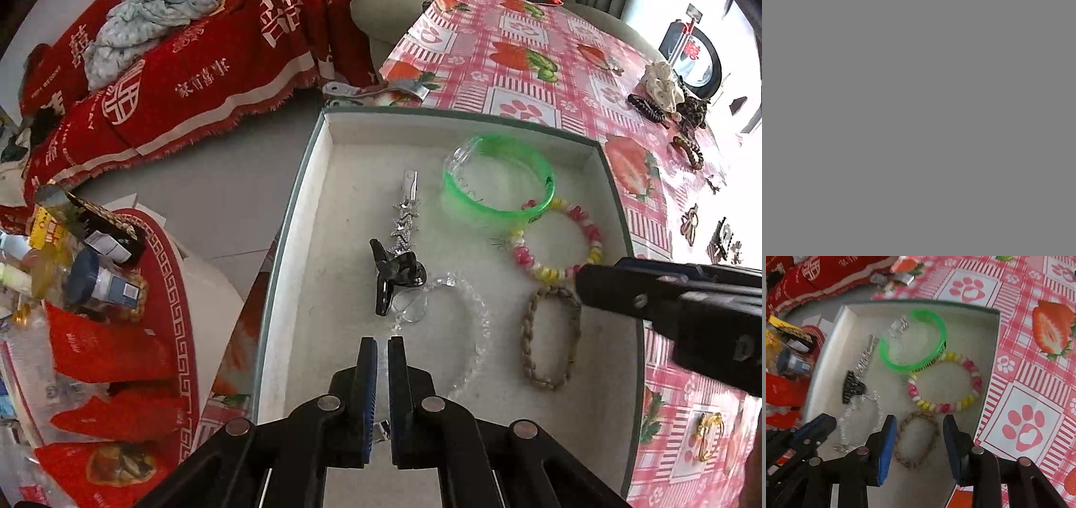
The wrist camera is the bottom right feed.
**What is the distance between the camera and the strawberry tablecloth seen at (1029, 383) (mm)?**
138 millimeters

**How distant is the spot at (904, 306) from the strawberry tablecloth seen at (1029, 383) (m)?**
0.159 meters

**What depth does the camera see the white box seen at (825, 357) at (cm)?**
20.0 centimeters

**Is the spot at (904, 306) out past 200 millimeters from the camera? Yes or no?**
no

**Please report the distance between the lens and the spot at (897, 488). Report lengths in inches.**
6.1 inches

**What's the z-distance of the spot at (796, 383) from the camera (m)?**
0.450 meters

